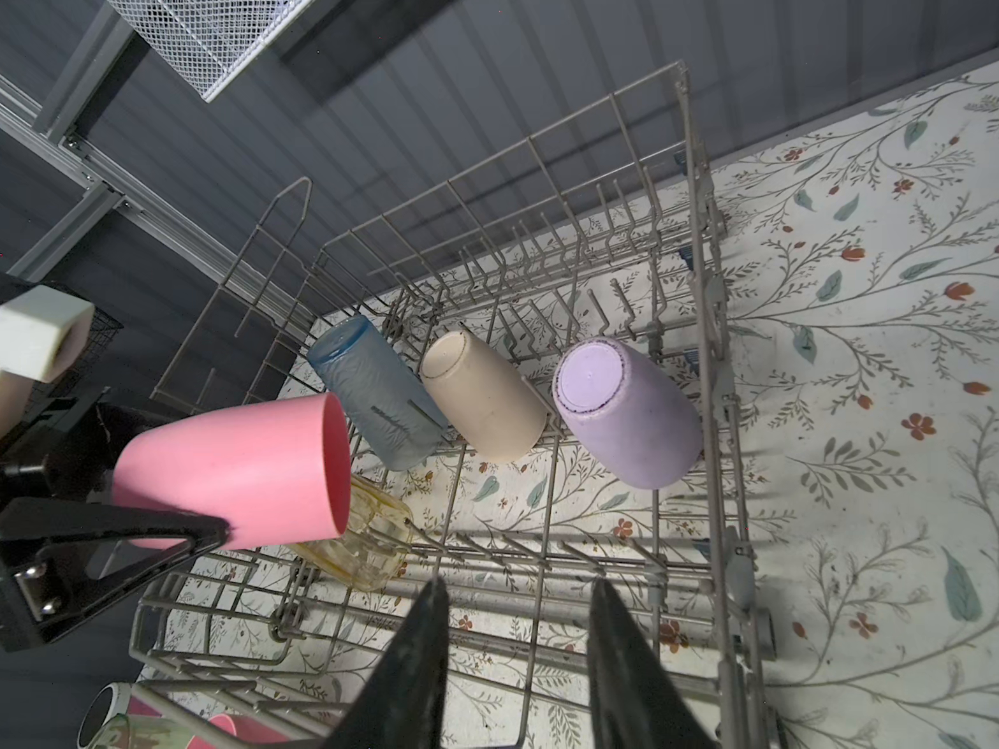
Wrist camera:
In the photo, is the beige cup near column 484, row 394 right or left of the pink cup near column 239, row 470?
[A] left
[B] right
Answer: [B]
Does the beige cup near column 484, row 394 have a width below 2.8 cm?
[A] No
[B] Yes
Answer: [A]
If the robot picked up the pink cup near column 239, row 470, would it need to carry it left or right to reach the lavender cup near column 630, row 415?
[A] right
[B] left
Answer: [A]
So to get the beige cup near column 484, row 394 to the pink cup near column 239, row 470, are we moving it closer to the camera or farther from the camera?
[A] farther
[B] closer
Answer: [B]
